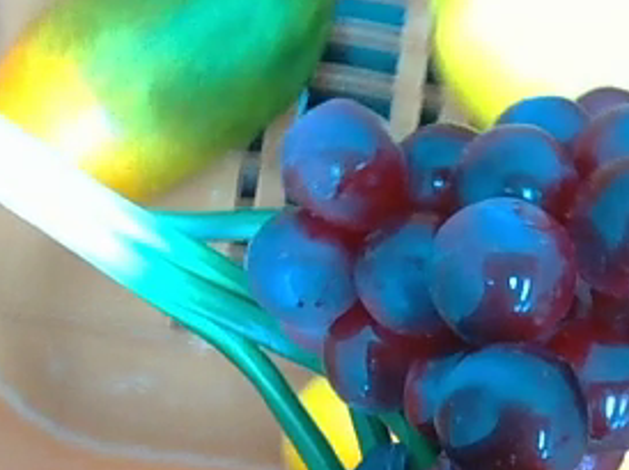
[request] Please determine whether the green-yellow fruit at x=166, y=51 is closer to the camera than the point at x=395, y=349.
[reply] no
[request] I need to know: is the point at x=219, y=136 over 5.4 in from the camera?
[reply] yes
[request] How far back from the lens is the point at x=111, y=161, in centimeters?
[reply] 24.3 cm
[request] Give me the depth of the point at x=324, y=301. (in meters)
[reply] 0.139 m
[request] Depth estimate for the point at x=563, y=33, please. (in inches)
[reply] 10.1 in
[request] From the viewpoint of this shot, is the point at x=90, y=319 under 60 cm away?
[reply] yes
